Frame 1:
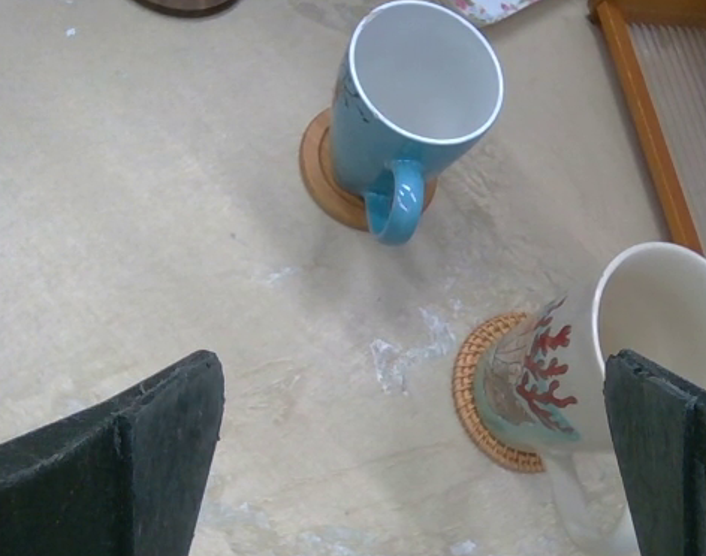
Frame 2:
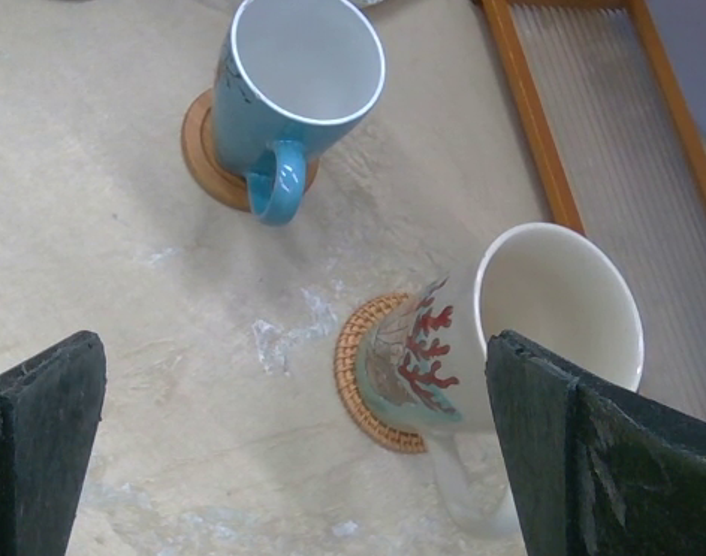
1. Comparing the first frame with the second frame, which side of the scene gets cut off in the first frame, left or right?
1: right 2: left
1
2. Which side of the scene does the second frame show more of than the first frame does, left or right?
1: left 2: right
2
